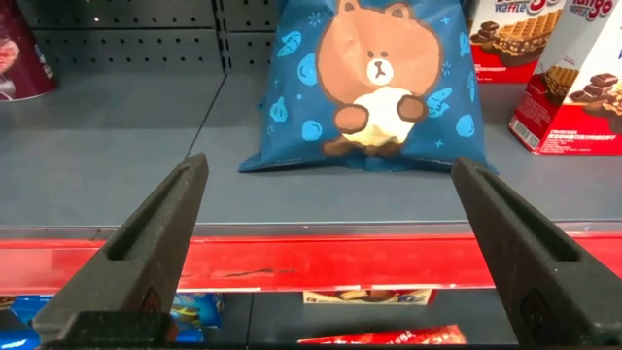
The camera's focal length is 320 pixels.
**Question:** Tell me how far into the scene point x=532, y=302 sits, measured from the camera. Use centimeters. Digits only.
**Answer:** 7.8

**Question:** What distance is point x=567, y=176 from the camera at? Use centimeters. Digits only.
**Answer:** 26.9

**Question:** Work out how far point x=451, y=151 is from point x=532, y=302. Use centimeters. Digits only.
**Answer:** 18.0

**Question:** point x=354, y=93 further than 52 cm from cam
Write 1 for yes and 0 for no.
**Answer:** 0

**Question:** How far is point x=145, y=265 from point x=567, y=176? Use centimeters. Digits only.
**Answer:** 32.5

